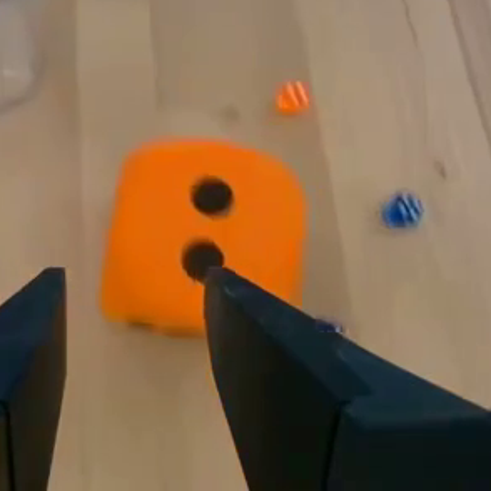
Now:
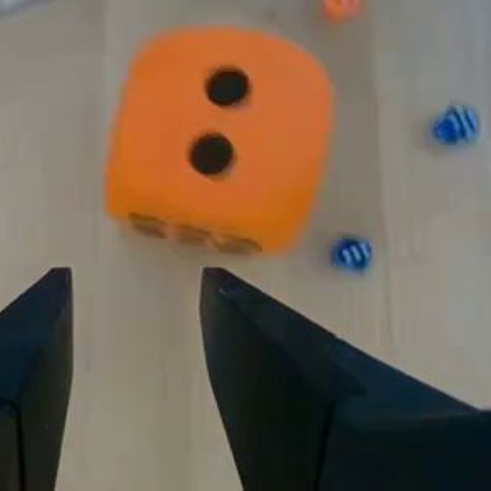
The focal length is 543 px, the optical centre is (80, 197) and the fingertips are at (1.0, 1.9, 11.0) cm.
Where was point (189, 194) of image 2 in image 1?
[183, 298]
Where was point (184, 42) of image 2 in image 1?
[169, 155]
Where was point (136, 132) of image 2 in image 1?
[131, 242]
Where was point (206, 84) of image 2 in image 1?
[192, 194]
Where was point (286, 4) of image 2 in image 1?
[244, 102]
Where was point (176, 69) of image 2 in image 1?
[164, 180]
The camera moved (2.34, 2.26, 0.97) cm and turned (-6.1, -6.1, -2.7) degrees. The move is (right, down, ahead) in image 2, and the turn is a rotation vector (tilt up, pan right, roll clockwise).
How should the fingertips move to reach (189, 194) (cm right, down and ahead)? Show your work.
Match in image 1: (183, 298)
Lens distortion: small
Without the rotation = (183, 298) rotated by (6.1, 6.1, 2.7) degrees = (239, 247)
Parallax in y = 247 - 194 = 53 px
Pixels from centre = 247 - 197 = 50 px
Depth = (focal length * move down - pixels from centre * move ahead) / parallax = (543 * 2.26 - 50 * 0.97) / 53 = (1227.18 - 48.5) / 53 = 1178.68 / 53 = 22.2 cm
Right of the camera = (x - centre x) * depth / focal length = (189 - 80) * 22.2 / 543 = 4.5 cm
Down from the camera = (y - centre y) * depth / focal length = (194 - 197) * 22.2 / 543 = -0.1 cm
From the fingertips = (right, down, depth) - fingertips = (4.5, -0.1, 22.2) - (1.0, 1.9, 11.0) = (3.5, -2.0, 11.2) cm
Between the fingers? no
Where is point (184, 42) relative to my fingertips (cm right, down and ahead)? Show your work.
Match in image 1: (169, 155)
Lens distortion: small
Without the rotation = (169, 155) rotated by (6.1, 6.1, 2.7) degrees = (235, 100)
Parallax in y = 100 - 42 = 58 px
Pixels from centre = 100 - 197 = -97 px
Depth = (focal length * move down - pixels from centre * move ahead) / parallax = (543 * 2.26 - (-97) * 0.97) / 58 = (1227.18 - (-94.09)) / 58 = 1321.27 / 58 = 22.8 cm
Right of the camera = (x - centre x) * depth / focal length = (184 - 80) * 22.8 / 543 = 4.4 cm
Down from the camera = (y - centre y) * depth / focal length = (42 - 197) * 22.8 / 543 = -6.5 cm
From the fingertips = (right, down, depth) - fingertips = (4.4, -6.5, 22.8) - (1.0, 1.9, 11.0) = (3.4, -8.4, 11.8) cm
Between the fingers? no
